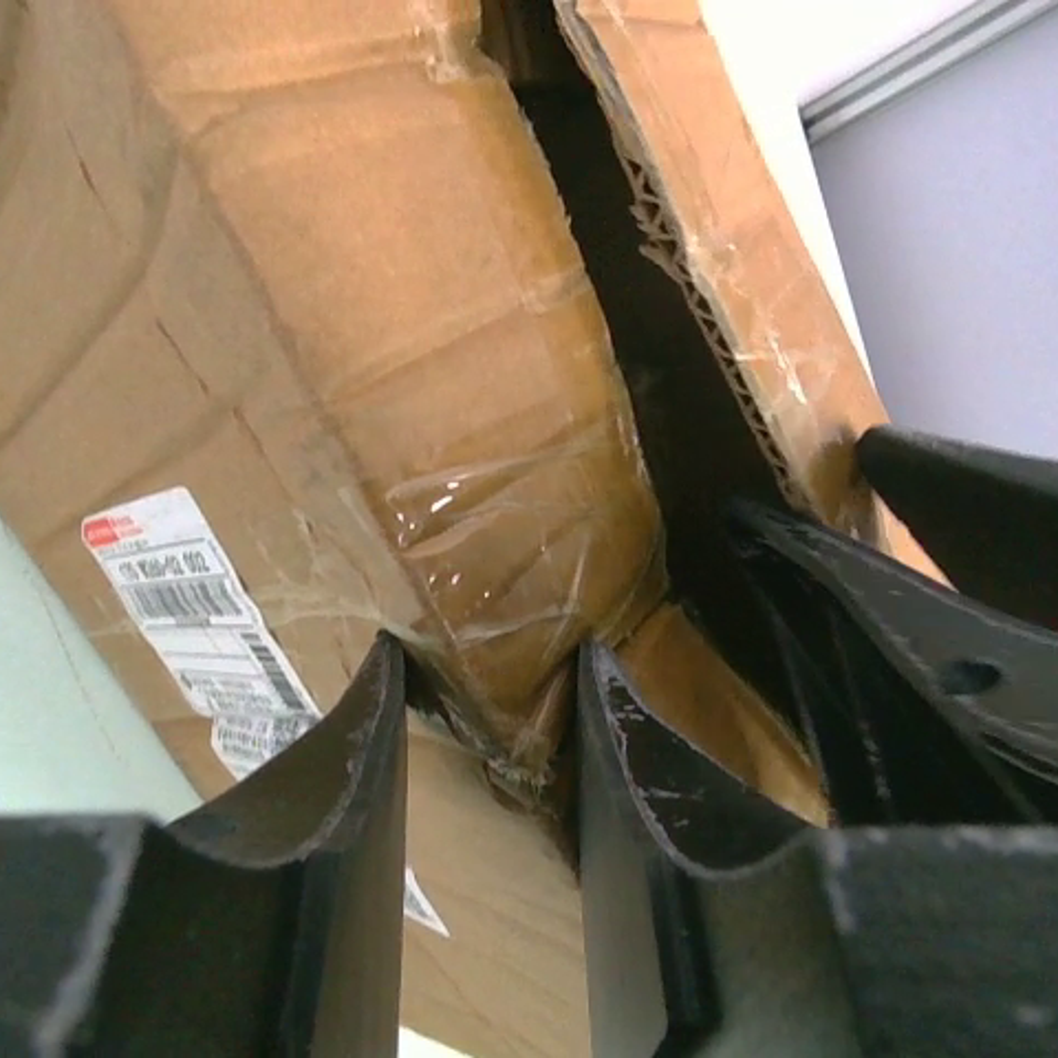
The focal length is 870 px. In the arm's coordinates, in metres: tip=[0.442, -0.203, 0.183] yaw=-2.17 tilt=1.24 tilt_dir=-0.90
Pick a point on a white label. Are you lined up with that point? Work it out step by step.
White label: at (203, 618)
Going straight down, the gripper lands at: (492, 645)
Gap right in the image: about -0.022 m
Gap up in the image: about 0.011 m
Image right, in the arm's axes = (cos(yaw), sin(yaw)) = (cos(-2.17), sin(-2.17)) = (-0.564, -0.826)
Image up, in the arm's axes = (-sin(yaw), cos(yaw)) = (0.826, -0.564)
Move = gap right * image right + gap up * image up = -0.022 * (-0.564, -0.826) + 0.011 * (0.826, -0.564) = (0.021, 0.012) m
Target = tip + move = (0.442, -0.203) + (0.021, 0.012) = (0.463, -0.191) m
Distance to move = sqrt(0.021^2 + 0.012^2) = 0.024 m
Lined up (within 0.02 m)? 0.024 >= 0.02, so no
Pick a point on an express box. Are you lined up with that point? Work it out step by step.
Express box: at (347, 331)
Going straight down, the gripper lands at: (492, 645)
Gap right in the image: about -0.042 m
Gap up in the image: about 0.037 m
Image right, in the arm's axes = (cos(yaw), sin(yaw)) = (cos(-2.17), sin(-2.17)) = (-0.564, -0.826)
Image up, in the arm's axes = (-sin(yaw), cos(yaw)) = (0.826, -0.564)
Move = gap right * image right + gap up * image up = -0.042 * (-0.564, -0.826) + 0.037 * (0.826, -0.564) = (0.054, 0.014) m
Target = tip + move = (0.442, -0.203) + (0.054, 0.014) = (0.496, -0.189) m
Distance to move = sqrt(0.054^2 + 0.014^2) = 0.056 m
Lined up (within 0.02 m)? 0.056 >= 0.02, so no
